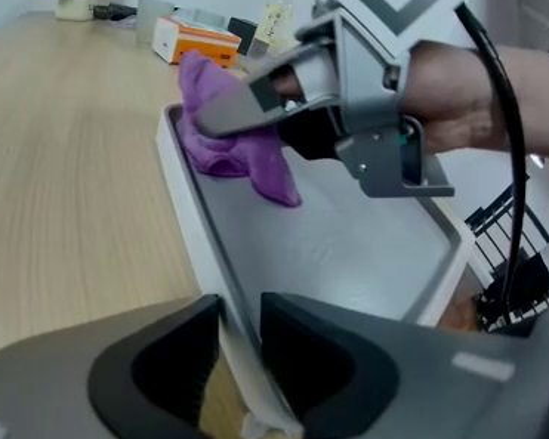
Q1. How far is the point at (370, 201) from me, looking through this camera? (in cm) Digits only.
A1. 27.9

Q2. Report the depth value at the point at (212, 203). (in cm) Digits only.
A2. 15.5

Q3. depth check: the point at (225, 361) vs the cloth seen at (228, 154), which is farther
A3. cloth seen at (228, 154)

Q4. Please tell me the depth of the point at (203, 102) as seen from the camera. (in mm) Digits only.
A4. 153

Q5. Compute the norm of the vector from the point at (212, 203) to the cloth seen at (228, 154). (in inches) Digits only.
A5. 1.6

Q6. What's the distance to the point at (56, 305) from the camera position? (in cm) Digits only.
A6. 7.9

